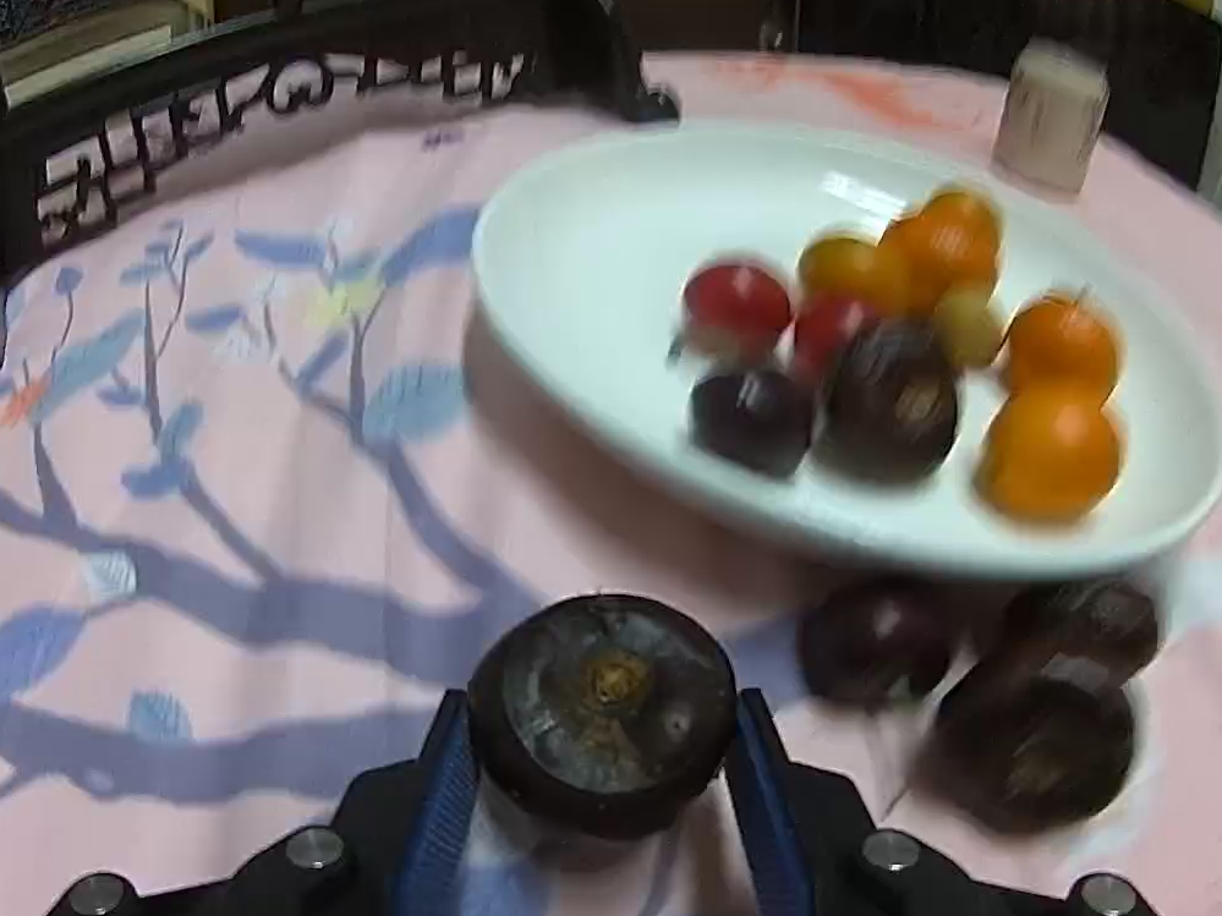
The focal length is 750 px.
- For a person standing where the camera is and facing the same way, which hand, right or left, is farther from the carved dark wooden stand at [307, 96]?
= right
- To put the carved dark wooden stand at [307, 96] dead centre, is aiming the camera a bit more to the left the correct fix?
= yes
